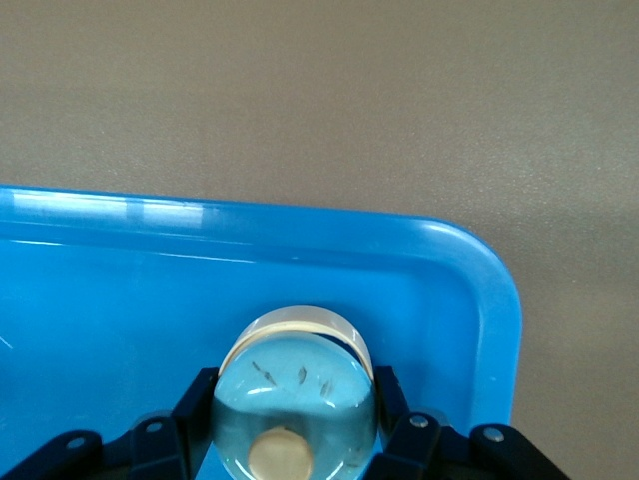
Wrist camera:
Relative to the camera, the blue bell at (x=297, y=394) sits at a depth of 11.5 cm.
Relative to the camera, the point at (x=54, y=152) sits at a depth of 16.9 cm.
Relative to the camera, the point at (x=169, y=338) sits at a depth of 17.0 cm.
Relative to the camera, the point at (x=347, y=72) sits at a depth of 15.5 cm.
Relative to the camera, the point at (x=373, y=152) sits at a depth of 15.7 cm.
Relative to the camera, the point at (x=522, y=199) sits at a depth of 15.4 cm.
